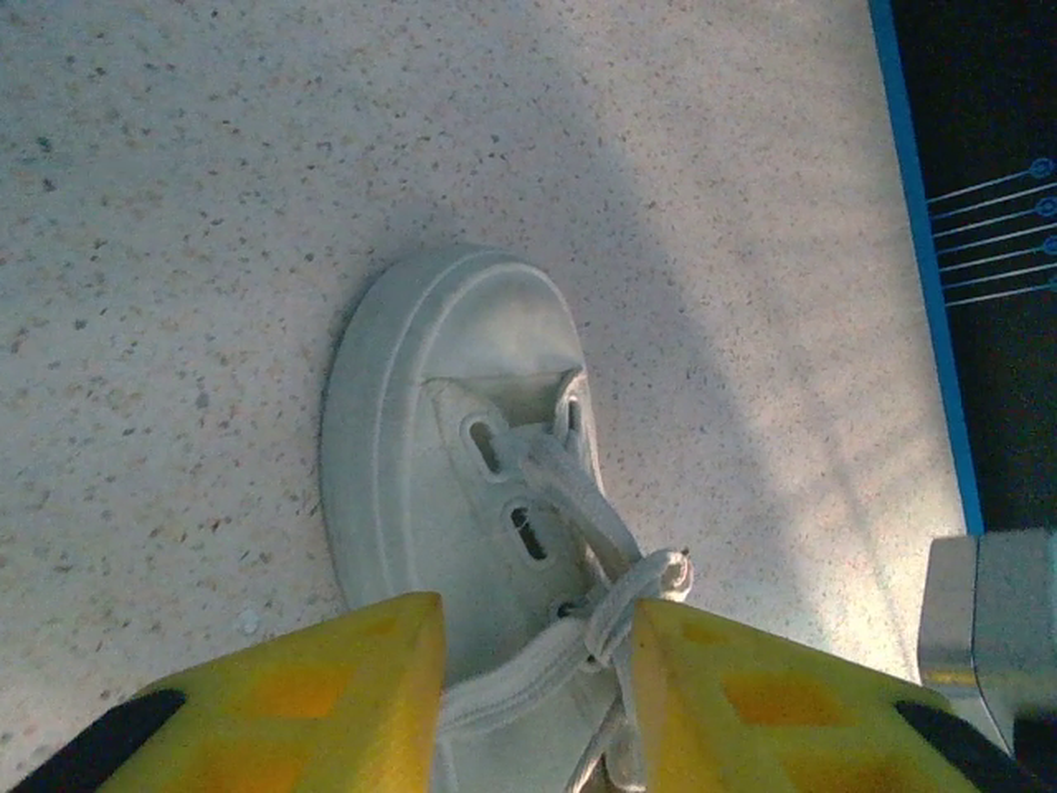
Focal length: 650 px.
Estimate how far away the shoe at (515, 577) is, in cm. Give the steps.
True size: about 16.8 cm
Edges: (379, 282), (599, 759)
Apparent size = sqrt((599 - 379)^2 + (759 - 282)^2) = 525 px
Depth = focal length * true size / apparent size = 650 * 16.8 / 525 = 20.8 cm
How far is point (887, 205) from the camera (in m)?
0.583
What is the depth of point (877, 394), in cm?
52.5
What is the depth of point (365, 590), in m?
0.213
